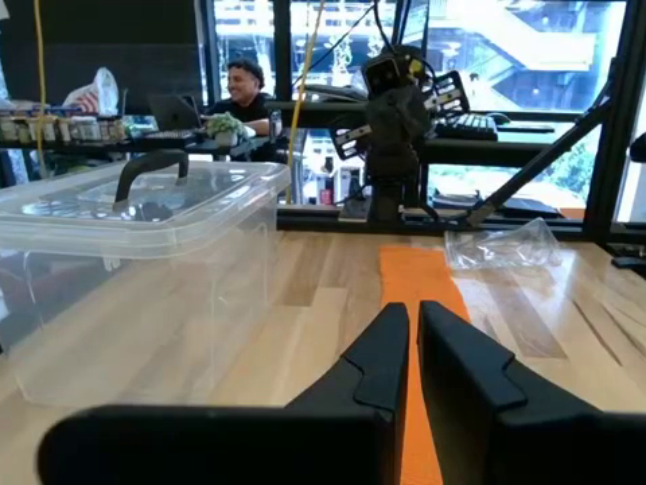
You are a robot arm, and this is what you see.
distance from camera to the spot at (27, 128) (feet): 6.9
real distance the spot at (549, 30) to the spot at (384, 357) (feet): 10.9
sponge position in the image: No sponge in this image
